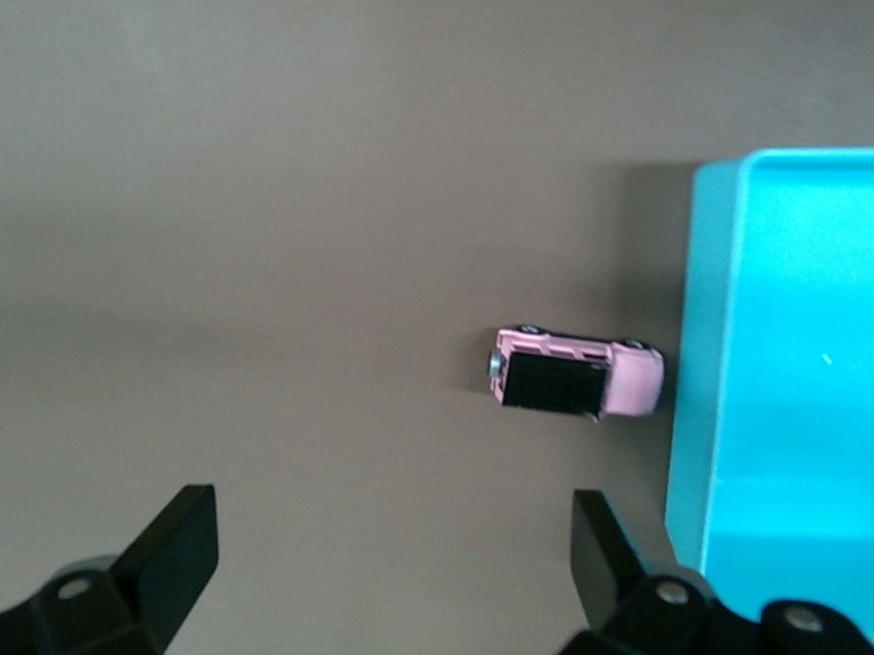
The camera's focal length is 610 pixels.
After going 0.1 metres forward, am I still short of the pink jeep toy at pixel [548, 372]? Yep
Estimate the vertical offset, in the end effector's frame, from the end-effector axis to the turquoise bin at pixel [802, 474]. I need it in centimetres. 12.7 centimetres down
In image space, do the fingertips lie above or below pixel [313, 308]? Below
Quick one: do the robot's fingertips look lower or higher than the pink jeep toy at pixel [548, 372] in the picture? Lower
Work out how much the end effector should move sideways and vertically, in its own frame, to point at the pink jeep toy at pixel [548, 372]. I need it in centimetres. 9.0 centimetres to the right, 3.3 centimetres down
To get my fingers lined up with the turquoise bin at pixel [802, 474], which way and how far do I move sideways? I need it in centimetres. 30.0 centimetres to the right
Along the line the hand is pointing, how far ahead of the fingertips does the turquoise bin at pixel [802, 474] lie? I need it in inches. 11.6 inches
